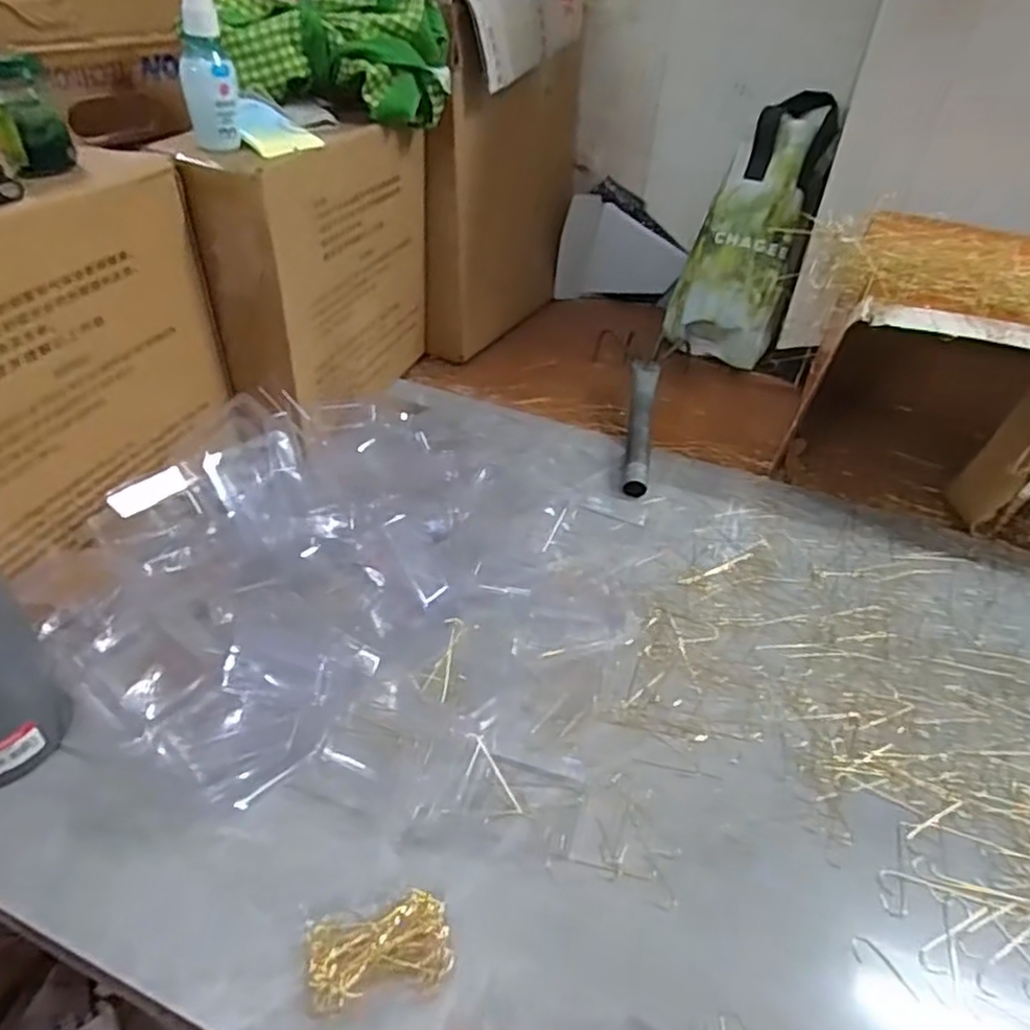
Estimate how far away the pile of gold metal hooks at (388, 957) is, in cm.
37.0
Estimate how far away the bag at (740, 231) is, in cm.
88.3
